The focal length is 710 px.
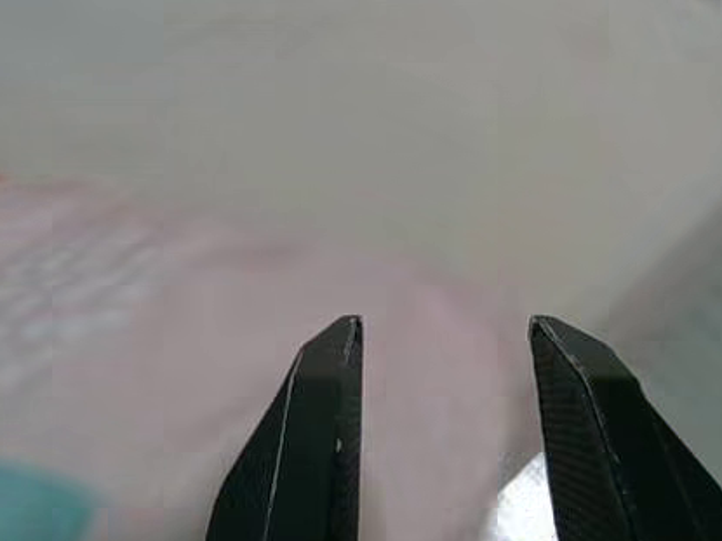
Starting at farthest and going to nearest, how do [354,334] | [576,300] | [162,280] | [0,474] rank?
[576,300] > [162,280] > [0,474] > [354,334]

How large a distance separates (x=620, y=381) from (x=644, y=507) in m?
0.019

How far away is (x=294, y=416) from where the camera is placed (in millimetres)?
85

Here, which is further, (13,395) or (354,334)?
(13,395)

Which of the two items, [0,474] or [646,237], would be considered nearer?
[0,474]

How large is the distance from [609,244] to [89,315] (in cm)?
28.7

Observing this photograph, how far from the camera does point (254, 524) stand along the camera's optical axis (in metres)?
0.073

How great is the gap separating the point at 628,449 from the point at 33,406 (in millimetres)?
167

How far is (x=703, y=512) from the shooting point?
71mm

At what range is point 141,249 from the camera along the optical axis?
0.240 metres

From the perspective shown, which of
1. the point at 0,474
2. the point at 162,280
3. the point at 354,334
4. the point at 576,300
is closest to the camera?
the point at 354,334

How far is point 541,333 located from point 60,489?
0.137 meters

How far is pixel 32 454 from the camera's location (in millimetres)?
188

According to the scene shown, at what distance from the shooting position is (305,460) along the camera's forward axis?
7.9 cm

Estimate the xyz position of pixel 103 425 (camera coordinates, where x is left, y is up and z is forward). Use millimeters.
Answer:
(70, -42, 197)

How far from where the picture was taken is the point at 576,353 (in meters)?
0.095

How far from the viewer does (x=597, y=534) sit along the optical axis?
7.8 centimetres

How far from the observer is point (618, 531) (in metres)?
0.072

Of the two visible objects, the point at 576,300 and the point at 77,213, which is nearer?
the point at 77,213

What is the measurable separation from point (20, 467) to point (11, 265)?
6.7cm

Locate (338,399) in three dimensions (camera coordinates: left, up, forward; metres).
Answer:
(0.003, -0.016, 0.086)

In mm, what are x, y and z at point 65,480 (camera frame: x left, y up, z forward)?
(76, -54, 187)
